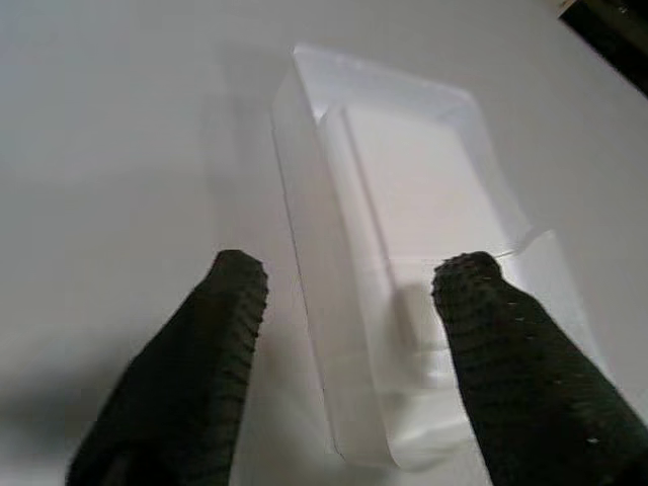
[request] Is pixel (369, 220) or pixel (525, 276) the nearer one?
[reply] pixel (369, 220)
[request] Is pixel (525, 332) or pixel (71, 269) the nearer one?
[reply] pixel (525, 332)
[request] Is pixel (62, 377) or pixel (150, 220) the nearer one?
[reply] pixel (62, 377)
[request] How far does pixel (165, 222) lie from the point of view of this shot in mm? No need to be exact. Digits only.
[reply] 134
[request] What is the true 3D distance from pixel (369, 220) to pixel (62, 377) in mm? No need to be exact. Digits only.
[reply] 96
